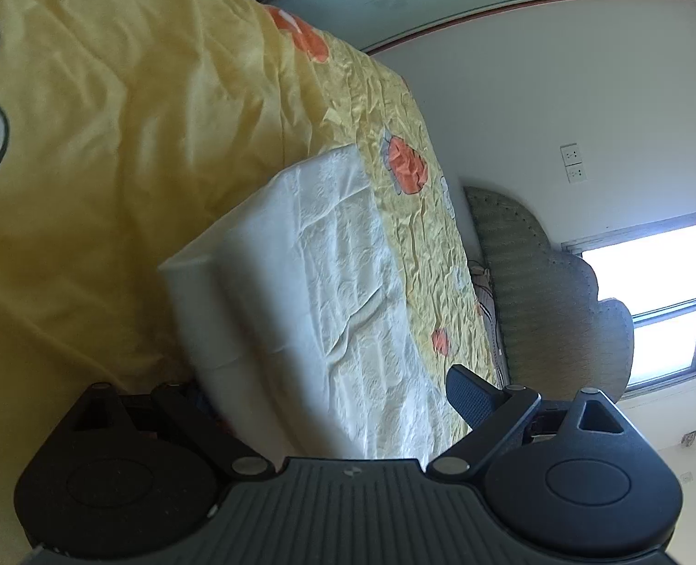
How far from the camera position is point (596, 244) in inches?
52.46

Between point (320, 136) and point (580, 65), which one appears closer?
point (320, 136)

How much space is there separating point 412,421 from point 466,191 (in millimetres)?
1369

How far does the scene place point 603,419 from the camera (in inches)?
2.86

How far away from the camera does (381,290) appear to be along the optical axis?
24.4cm

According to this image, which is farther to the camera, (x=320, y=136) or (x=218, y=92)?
(x=320, y=136)

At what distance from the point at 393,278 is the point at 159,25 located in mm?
230

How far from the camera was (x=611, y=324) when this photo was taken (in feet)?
4.584

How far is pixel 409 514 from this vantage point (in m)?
0.049

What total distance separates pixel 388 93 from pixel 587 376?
1884 millimetres

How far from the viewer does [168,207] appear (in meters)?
0.116

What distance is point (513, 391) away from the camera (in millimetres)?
93

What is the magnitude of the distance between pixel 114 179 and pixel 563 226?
1678mm

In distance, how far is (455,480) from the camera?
0.192 ft

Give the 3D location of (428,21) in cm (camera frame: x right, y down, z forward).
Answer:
(33.2, -108.7, 108.9)

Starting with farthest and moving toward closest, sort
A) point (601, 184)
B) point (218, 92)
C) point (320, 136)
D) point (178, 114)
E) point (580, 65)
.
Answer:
1. point (601, 184)
2. point (580, 65)
3. point (320, 136)
4. point (218, 92)
5. point (178, 114)

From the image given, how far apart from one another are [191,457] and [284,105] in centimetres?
22.0

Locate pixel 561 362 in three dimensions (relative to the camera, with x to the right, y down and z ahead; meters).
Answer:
(1.170, 0.439, 1.582)

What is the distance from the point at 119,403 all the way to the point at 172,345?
42 mm

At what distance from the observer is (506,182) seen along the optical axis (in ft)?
4.491

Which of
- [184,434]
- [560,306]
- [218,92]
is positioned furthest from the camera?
[560,306]

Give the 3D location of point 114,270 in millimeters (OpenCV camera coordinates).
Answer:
(-81, -5, 99)
